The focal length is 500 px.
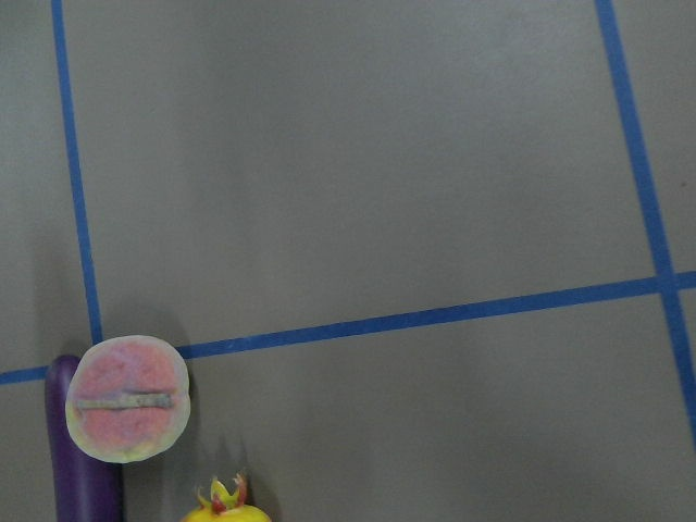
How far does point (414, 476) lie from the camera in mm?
327

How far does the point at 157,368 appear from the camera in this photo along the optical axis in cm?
31.6

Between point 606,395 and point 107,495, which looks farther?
point 107,495

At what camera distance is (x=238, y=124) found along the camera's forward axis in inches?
14.54

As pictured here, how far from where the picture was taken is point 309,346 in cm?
34.8

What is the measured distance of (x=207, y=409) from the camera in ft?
1.188

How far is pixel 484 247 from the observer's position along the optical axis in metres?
0.326

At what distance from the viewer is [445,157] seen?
1.099 ft

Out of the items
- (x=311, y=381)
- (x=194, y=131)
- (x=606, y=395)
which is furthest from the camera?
(x=194, y=131)

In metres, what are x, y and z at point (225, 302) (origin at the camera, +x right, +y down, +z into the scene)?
(-0.089, 0.032, 0.363)

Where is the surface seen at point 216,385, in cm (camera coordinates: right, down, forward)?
(-9.5, 9.1, 36.1)

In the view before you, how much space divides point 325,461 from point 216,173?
21.9 cm

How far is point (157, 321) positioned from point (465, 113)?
267 millimetres

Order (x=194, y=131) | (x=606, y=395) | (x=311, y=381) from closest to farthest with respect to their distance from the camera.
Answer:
1. (x=606, y=395)
2. (x=311, y=381)
3. (x=194, y=131)

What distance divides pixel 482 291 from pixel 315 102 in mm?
175

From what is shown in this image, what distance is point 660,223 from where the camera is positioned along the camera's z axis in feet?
0.994

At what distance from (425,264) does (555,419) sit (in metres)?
0.125

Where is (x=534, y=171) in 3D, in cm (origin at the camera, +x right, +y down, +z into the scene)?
(11.9, -5.6, 32.2)

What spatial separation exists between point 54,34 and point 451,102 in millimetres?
329

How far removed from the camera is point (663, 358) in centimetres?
29.9

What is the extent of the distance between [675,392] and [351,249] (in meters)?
0.216

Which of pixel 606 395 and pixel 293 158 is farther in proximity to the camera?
pixel 293 158

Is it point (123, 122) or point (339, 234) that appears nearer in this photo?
point (339, 234)
